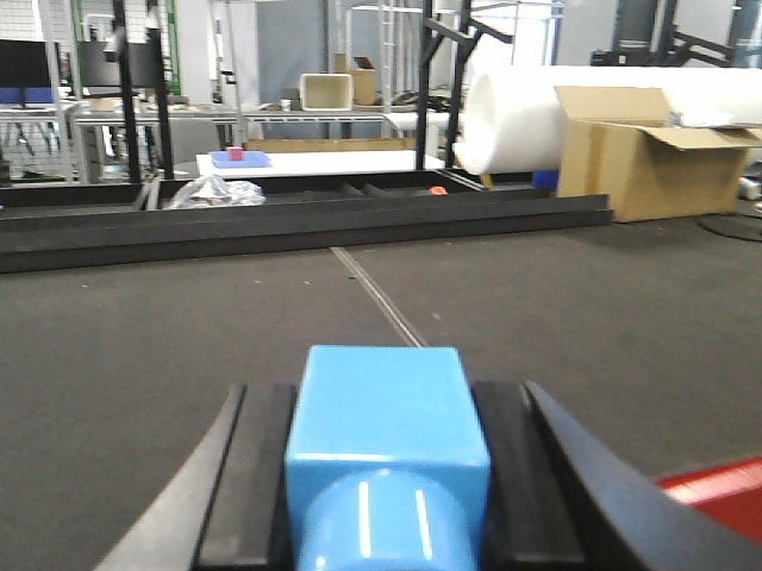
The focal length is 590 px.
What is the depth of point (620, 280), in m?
1.07
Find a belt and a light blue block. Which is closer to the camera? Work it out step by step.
Belt: at (143, 332), depth ≈ 87.2 cm
Light blue block: at (388, 416), depth ≈ 9.4 cm
Depths: 9.4 < 87.2
Answer: light blue block
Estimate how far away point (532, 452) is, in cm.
9.5
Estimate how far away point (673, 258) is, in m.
1.18
